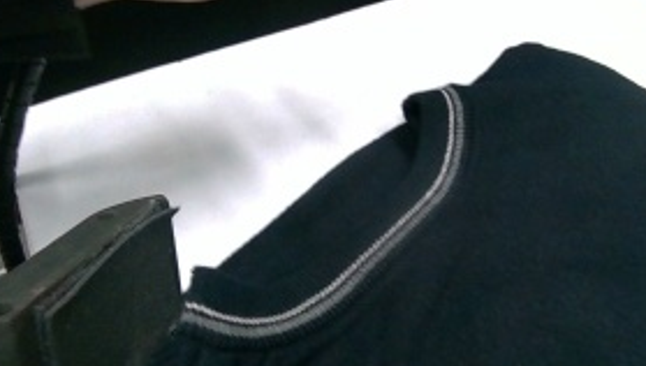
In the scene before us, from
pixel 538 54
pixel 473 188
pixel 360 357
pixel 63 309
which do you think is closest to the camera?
pixel 63 309

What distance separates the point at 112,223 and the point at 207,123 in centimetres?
24.2

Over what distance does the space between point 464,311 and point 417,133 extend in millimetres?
113

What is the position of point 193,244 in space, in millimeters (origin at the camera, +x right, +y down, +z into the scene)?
(-61, 29, 247)

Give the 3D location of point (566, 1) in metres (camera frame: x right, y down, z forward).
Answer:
(0.207, -0.155, 0.411)

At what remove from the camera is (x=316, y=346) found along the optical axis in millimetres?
180

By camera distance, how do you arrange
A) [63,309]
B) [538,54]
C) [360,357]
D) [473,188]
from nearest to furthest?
[63,309] → [360,357] → [473,188] → [538,54]

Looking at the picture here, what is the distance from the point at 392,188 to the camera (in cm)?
24.6

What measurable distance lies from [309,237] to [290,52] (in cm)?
19.4

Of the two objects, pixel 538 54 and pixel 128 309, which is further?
pixel 538 54

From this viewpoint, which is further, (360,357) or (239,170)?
(239,170)

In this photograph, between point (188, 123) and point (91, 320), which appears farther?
point (188, 123)

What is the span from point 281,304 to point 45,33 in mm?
134

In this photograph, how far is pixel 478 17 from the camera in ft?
1.319

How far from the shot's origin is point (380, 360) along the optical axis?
0.584 feet

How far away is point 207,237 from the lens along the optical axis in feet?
0.816

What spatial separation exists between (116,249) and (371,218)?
16.0cm

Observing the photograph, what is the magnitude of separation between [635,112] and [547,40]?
12.3cm

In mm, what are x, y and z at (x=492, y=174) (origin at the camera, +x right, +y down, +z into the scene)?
(84, -4, 242)

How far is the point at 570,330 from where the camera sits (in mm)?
178

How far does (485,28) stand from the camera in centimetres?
38.4

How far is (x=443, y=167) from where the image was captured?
245 mm

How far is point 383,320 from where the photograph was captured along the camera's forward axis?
18.9 cm
